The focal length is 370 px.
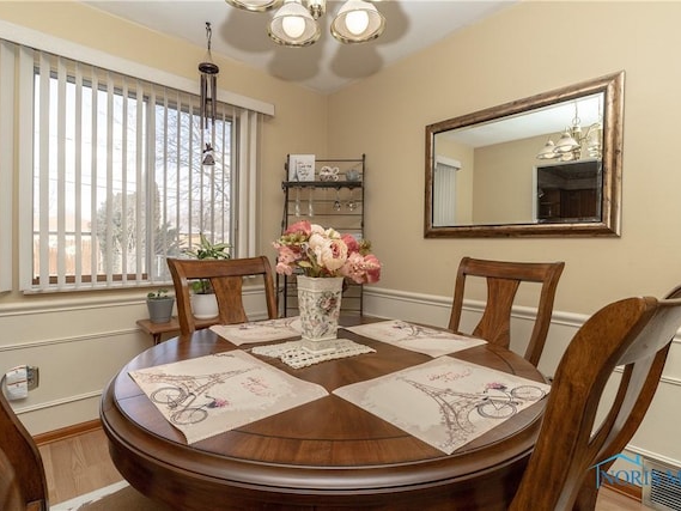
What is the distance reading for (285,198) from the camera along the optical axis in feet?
10.00

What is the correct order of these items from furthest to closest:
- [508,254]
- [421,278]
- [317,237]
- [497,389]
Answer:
1. [421,278]
2. [508,254]
3. [317,237]
4. [497,389]

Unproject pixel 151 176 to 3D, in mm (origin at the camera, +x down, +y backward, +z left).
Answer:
(-503, -2359, 1202)

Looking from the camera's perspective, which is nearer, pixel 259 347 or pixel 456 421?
pixel 456 421

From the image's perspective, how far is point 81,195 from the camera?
6.96 ft

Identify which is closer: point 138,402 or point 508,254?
point 138,402

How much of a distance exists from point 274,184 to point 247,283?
0.82 m

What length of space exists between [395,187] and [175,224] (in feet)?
5.10

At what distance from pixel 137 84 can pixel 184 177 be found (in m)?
0.61

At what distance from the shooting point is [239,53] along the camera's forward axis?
2.63 meters

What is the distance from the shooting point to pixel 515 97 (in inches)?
80.6

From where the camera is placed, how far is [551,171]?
1.89 m

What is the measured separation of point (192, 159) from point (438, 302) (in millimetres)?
1902

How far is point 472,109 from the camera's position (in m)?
2.25

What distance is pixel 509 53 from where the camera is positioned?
2080mm

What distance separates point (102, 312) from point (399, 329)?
182 centimetres

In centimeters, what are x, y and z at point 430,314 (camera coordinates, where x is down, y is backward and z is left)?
(39, -247, -60)

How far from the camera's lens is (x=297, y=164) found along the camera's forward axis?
9.45ft

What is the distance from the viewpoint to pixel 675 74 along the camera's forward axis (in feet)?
5.06

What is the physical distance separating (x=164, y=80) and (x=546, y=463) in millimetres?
2701

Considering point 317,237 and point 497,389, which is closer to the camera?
point 497,389

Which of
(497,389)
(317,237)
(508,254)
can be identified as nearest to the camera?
(497,389)

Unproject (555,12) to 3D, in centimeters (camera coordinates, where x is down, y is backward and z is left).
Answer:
(-124, -189, -110)
